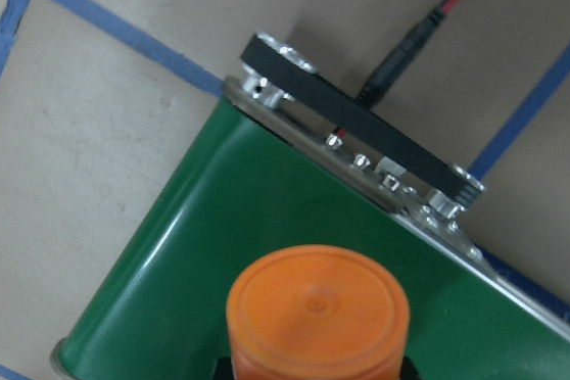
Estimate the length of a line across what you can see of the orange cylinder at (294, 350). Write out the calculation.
Physical size ≈ 4.1 cm
Edges: (232, 350), (402, 350)
Size in the image = 402 - 232 = 170 px
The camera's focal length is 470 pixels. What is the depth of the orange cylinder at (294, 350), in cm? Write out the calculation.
Depth = focal length · physical size / size in the image = 470 · 4.1 / 170 = 11.3 cm
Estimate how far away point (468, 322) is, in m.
0.20
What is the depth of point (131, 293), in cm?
20.2
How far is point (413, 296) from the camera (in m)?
0.20
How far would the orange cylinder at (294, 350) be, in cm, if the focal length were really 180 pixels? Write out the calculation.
Depth = focal length · physical size / size in the image = 180 · 4.1 / 170 = 4.3 cm
